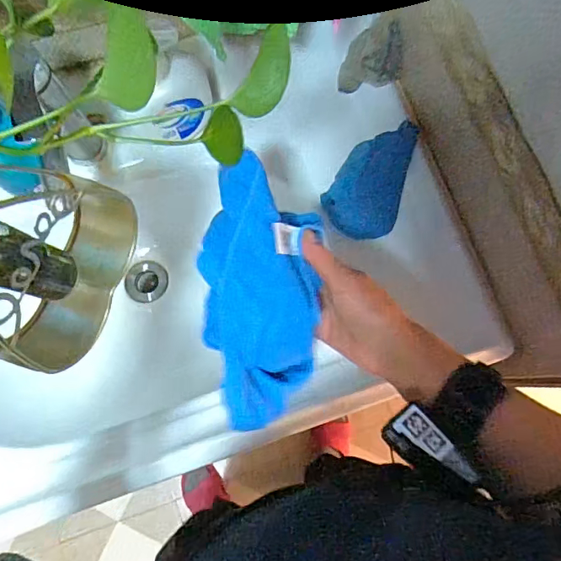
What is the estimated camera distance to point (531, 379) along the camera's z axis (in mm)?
497

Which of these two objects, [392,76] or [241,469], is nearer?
[392,76]

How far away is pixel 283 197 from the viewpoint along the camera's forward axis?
60.3 cm

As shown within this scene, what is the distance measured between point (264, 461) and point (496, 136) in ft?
3.285

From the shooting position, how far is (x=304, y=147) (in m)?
0.619

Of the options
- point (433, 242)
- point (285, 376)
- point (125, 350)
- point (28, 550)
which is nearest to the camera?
point (285, 376)

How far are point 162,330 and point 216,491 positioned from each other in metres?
0.688

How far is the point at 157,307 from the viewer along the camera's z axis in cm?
71.8

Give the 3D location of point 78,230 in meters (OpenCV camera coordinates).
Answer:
(-0.165, -0.041, 0.392)

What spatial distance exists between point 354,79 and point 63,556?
1.252 meters

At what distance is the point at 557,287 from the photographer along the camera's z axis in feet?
1.463

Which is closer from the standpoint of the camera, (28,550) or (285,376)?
(285,376)

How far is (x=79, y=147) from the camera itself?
1.923 feet

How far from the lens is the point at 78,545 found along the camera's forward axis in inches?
46.77

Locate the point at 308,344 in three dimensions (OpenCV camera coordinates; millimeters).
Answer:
(25, 56, 416)

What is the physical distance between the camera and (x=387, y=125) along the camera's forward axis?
59.7 centimetres

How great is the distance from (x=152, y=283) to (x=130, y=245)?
0.341 metres

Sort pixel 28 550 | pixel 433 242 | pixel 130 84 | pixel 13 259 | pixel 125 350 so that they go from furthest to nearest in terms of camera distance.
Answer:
1. pixel 28 550
2. pixel 125 350
3. pixel 433 242
4. pixel 13 259
5. pixel 130 84

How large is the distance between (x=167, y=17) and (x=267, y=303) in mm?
312

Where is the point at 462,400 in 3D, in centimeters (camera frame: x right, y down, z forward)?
(13.6, 9.0, 35.7)

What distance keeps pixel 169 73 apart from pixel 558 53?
0.495 metres

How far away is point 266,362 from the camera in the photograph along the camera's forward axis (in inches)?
16.53

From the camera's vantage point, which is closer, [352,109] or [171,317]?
[352,109]
